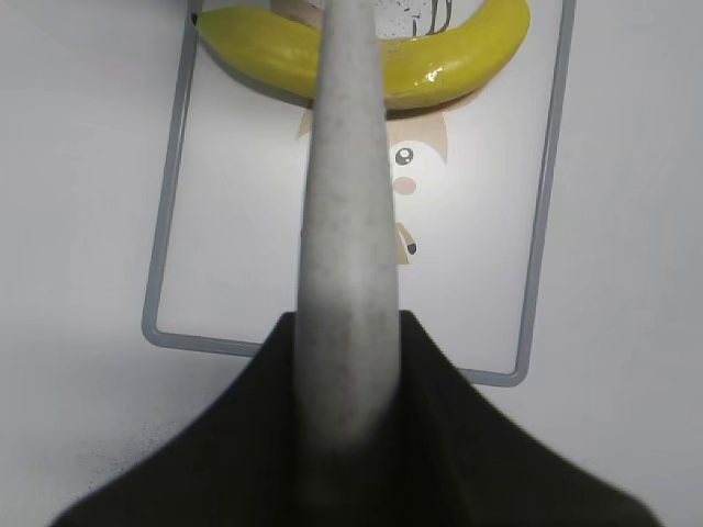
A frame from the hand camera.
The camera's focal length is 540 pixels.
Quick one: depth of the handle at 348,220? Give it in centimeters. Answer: 9.3
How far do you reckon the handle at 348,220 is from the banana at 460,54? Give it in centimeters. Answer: 22.3
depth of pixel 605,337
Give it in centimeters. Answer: 32.3
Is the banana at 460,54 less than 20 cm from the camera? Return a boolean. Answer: False
